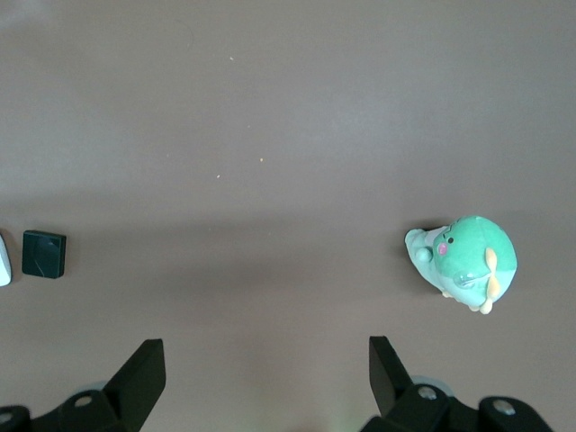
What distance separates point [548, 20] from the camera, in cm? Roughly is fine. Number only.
56

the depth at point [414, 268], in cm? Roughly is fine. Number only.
63

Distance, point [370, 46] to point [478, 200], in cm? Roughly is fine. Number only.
32

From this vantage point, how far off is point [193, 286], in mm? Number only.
660

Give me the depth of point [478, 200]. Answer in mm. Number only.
607

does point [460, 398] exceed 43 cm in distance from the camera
Yes.

